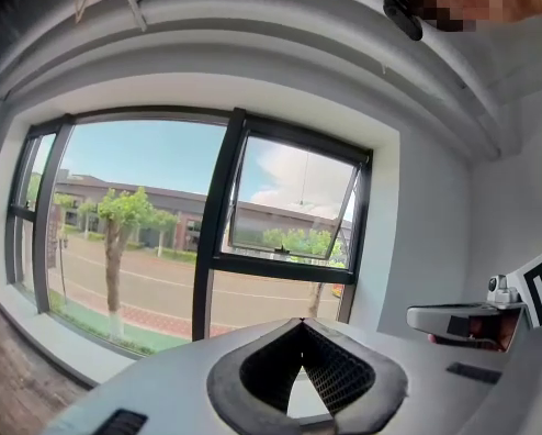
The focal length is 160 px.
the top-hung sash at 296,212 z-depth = 1.160 meters
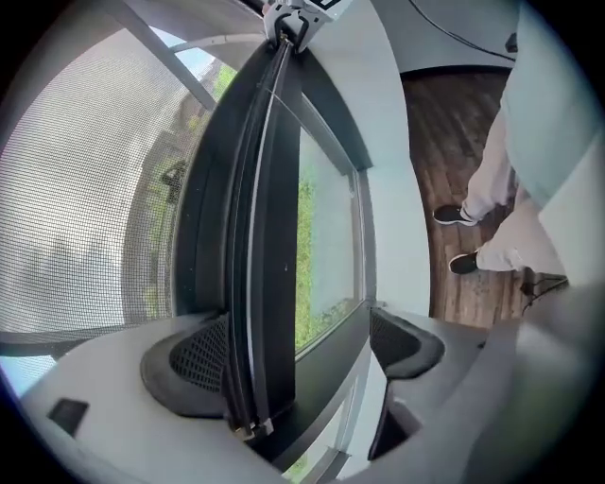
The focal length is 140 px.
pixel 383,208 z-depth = 0.777 meters
